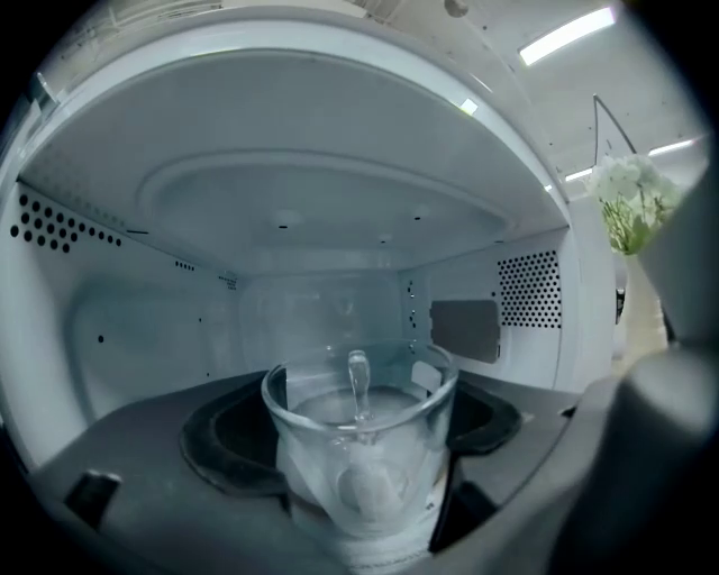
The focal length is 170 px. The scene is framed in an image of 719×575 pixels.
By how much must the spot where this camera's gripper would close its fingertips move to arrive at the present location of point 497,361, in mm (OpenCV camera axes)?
(139, 25, 33)

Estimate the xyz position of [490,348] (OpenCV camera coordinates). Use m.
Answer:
(0.143, 0.067, 0.152)

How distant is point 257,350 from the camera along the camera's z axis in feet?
0.735

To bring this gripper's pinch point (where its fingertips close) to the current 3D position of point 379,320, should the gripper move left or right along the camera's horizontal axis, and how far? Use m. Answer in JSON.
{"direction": "right", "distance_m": 0.028}

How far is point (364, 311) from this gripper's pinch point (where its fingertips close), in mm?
180

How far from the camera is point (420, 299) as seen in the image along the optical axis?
268 millimetres

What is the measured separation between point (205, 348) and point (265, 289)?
11.7 cm

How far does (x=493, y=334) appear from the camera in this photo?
5.86 inches

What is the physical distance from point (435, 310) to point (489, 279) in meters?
0.097

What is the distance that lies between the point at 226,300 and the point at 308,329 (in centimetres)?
12.7

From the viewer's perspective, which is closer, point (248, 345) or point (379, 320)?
point (248, 345)

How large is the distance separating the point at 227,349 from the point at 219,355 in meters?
0.017

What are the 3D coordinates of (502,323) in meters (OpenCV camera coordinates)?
(0.146, 0.037, 0.140)

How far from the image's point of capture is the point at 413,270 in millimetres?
280

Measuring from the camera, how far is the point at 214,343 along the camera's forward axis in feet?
0.546

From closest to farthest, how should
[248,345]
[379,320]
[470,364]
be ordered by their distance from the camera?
[470,364] → [248,345] → [379,320]

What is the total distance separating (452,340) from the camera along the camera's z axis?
206 mm

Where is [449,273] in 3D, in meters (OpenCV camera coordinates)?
(0.120, -0.018, 0.208)

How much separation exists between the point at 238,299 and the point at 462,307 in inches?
12.05

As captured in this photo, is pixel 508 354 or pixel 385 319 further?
pixel 385 319

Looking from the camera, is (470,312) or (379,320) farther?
(379,320)

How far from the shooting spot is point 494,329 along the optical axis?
148 mm

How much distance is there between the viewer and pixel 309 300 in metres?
0.259

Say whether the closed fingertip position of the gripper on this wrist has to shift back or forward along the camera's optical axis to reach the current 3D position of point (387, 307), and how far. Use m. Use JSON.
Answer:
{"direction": "forward", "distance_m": 0.195}

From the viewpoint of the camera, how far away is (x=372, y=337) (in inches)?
11.49

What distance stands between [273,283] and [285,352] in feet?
0.353

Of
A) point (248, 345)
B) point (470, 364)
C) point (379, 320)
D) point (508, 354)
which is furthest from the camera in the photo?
point (379, 320)
